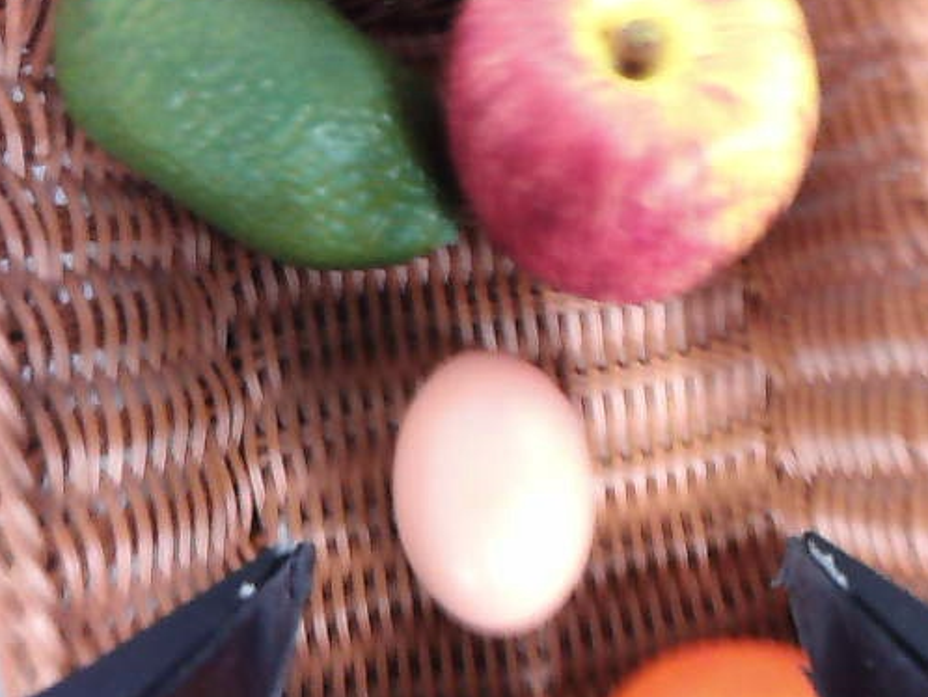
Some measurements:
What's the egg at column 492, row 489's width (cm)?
Somewhere near 4.2 cm.
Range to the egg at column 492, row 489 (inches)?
Looks like 6.7 in.
